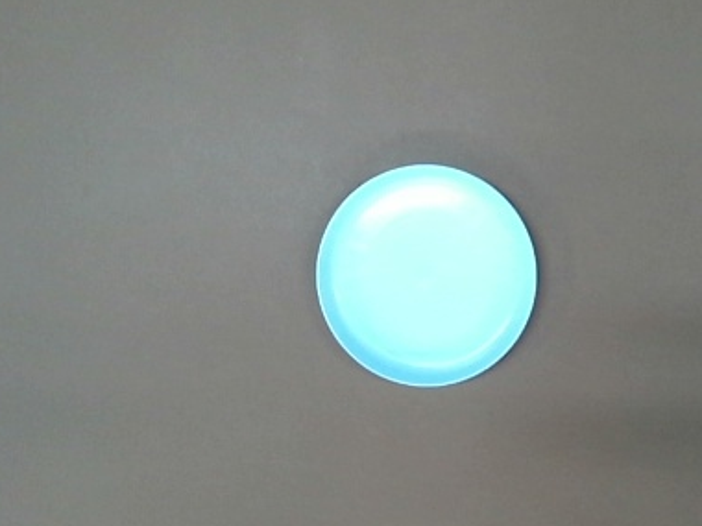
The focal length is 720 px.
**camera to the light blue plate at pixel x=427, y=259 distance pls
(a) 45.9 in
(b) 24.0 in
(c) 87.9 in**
(b)

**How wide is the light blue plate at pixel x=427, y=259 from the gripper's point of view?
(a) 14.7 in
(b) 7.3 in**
(b)

